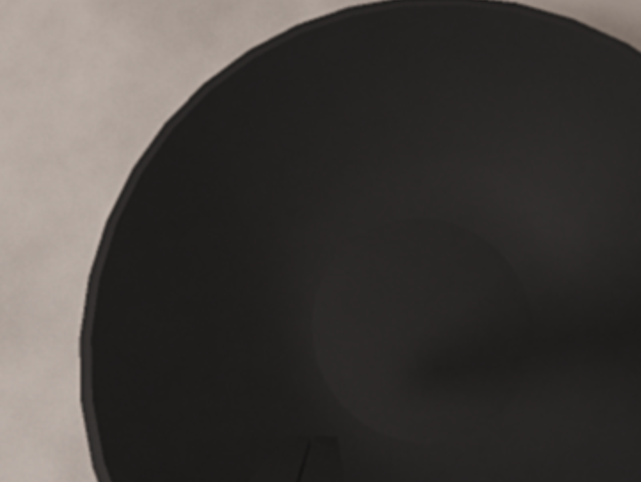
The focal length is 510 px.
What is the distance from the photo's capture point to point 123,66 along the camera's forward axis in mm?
204

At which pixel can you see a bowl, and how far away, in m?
(451, 299), 0.166 m

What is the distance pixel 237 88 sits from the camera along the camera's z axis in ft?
0.468

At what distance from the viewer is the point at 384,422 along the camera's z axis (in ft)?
0.532

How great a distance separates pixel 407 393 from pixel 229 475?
0.058 metres

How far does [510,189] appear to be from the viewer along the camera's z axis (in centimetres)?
16.4

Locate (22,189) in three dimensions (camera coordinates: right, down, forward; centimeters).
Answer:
(-11.3, -2.0, 19.9)

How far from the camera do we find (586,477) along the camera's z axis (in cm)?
14.1

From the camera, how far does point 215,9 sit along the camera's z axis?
0.203m

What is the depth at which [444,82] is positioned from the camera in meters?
0.154

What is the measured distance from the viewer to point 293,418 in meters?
0.163

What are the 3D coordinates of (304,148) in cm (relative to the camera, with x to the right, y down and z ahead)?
(-0.5, -3.0, 16.5)
